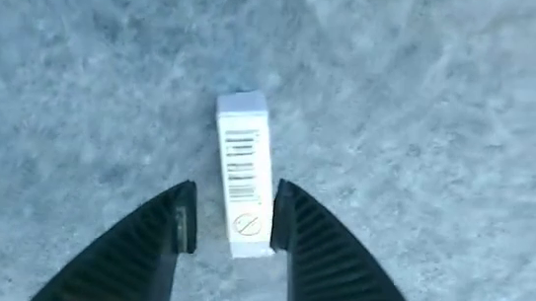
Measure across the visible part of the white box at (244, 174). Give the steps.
Physical size ≈ 1.6 cm
Endpoints: (222, 177), (272, 172)
Size in the image = sqrt((272 - 222)^2 + (177 - 172)^2) = 50 px
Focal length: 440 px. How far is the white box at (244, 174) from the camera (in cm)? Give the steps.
Depth = focal length * physical size / size in the image = 440 * 1.6 / 50 = 14.1 cm
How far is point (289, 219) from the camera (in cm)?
11.4
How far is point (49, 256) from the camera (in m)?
0.18
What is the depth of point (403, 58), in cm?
14.1
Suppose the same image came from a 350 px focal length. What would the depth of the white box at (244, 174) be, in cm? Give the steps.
Depth = focal length * physical size / size in the image = 350 * 1.6 / 50 = 11.2 cm
